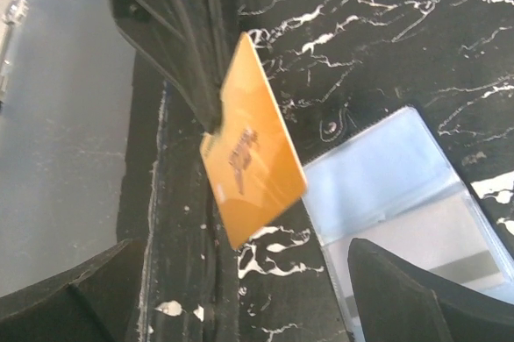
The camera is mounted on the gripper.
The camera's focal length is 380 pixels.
Suppose a camera move to centre the card holder at 387,195 is too large. Which side of centre will the card holder at 387,195 end up on, left or right?
Left.
Which way should the gripper drift, left or right, to bump into the card holder at 387,195?
Right.
